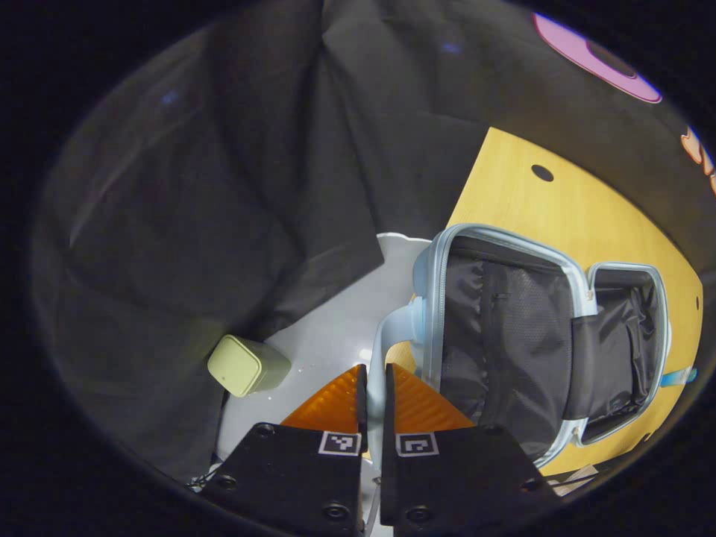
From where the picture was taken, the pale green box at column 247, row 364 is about 63 cm away.
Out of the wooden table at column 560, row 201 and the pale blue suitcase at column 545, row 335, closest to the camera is the pale blue suitcase.
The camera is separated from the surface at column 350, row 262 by 94 cm.
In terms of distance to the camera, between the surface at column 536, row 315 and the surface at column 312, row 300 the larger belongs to the surface at column 312, row 300.
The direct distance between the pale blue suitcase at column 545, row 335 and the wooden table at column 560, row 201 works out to 33 cm.
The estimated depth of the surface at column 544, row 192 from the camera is 33 cm.
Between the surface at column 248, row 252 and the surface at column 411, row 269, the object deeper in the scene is the surface at column 411, row 269.
